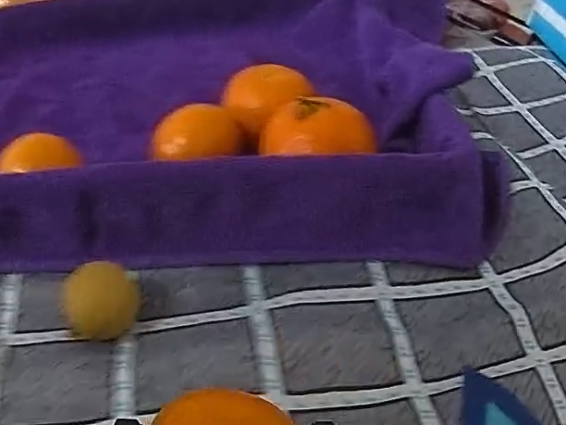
**Question:** Which side of centre, left or right, is the only one the part of the purple towel-lined tray located at (87,69) is absent from? Answer in JSON.
**Answer:** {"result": "right"}

**Question:** Moving sideways, through which edge could the yellow fruit located at (98,299) leave the frame only after the longer trip: left or right? Answer in JSON.
**Answer:** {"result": "right"}

